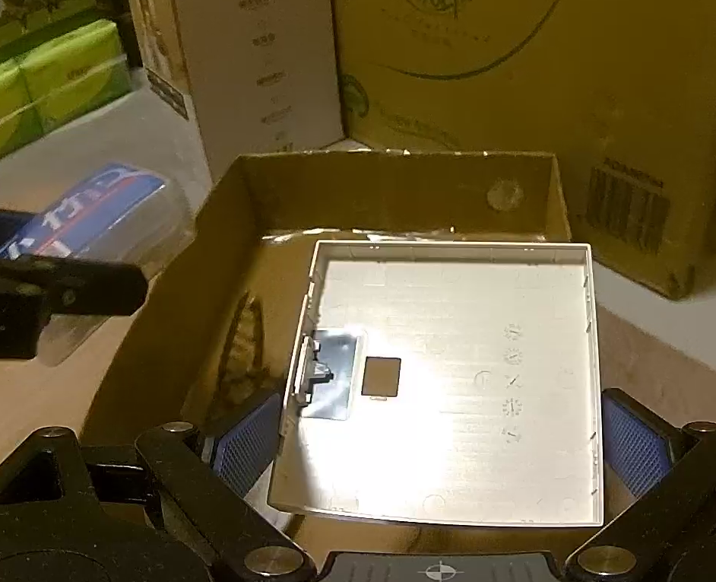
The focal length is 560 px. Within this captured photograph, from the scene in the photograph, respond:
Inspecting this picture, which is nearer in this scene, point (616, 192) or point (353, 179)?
point (616, 192)

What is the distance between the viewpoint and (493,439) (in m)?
0.130

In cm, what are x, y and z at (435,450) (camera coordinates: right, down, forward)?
(1.8, 3.8, 13.2)

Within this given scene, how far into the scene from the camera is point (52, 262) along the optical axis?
154 mm

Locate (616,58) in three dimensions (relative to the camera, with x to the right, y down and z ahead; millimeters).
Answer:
(134, -124, 261)

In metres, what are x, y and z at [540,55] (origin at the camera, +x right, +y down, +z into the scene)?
(0.103, -0.137, 0.298)

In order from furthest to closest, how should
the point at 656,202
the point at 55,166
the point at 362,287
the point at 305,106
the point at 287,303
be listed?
the point at 55,166 → the point at 305,106 → the point at 287,303 → the point at 656,202 → the point at 362,287

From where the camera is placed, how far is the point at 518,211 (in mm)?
362

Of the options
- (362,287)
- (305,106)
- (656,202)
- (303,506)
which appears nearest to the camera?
(303,506)

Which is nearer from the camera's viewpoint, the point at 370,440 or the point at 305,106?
the point at 370,440

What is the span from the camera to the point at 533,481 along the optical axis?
123 mm

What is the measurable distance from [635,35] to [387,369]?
0.733ft

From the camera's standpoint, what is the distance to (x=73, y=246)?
0.607 feet

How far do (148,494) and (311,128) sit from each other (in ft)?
1.389

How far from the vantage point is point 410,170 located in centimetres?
35.6

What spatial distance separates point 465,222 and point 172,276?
0.194 m

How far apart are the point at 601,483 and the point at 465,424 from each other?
3.6 centimetres

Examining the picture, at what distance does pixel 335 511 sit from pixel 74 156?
1.814ft

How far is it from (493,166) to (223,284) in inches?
7.26

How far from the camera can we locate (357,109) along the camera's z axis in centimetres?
47.5

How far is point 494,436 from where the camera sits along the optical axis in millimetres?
130

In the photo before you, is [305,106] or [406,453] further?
[305,106]

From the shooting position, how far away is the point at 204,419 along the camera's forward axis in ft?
0.978
